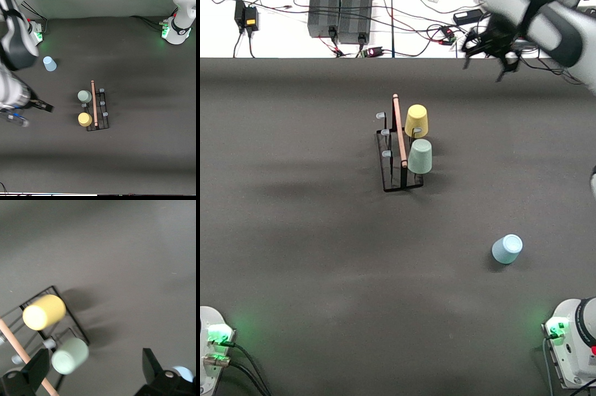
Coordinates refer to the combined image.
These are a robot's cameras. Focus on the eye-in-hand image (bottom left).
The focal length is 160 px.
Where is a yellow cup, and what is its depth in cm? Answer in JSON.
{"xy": [44, 311], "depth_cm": 34.7}
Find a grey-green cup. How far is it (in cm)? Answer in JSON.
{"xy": [70, 355], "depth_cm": 36.1}
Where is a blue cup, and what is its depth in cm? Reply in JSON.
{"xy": [182, 372], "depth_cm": 51.4}
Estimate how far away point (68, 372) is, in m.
0.361
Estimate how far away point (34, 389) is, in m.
0.121
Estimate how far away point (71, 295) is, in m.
0.487
